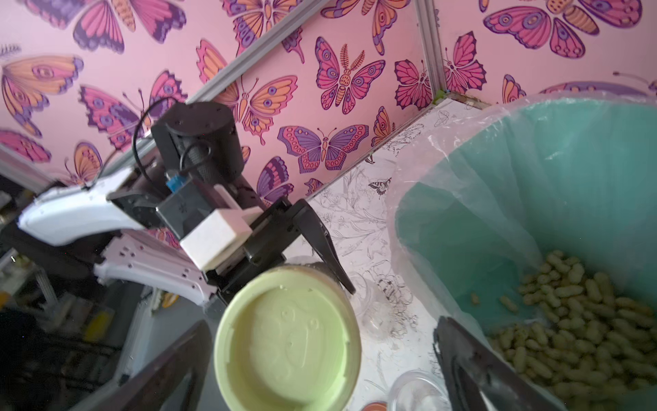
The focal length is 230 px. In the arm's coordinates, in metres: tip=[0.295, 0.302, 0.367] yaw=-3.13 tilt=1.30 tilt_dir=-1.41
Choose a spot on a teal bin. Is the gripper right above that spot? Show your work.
Teal bin: at (568, 171)
Where the gripper would land: (359, 358)
Error right in the picture ≈ 0.202 m
Error up in the picture ≈ 0.162 m
Picture right, in the arm's axes = (cos(yaw), sin(yaw)) = (cos(-3.13), sin(-3.13)) = (-1.000, -0.012)
Picture up, in the arm's axes = (-sin(yaw), cos(yaw)) = (0.012, -1.000)
Move = error right × picture right + error up × picture up = 0.202 × (-1.000, -0.012) + 0.162 × (0.012, -1.000) = (-0.200, -0.164) m
Goal = tip + move = (0.295, 0.302) + (-0.200, -0.164) = (0.095, 0.138) m
Length of the move = √((-0.200)² + (-0.164)²) = 0.259 m
Lined up (within 0.02 m)? 0.259 ≥ 0.02, so no
